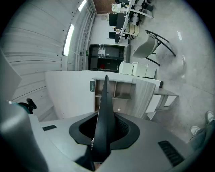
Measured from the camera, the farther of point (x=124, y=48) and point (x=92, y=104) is point (x=124, y=48).
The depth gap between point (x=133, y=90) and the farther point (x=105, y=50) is 221.3 cm.
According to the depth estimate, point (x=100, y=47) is 287.1 cm from the camera.
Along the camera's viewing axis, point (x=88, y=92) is 87.1 cm out.
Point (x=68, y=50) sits 113.9 cm from the camera.
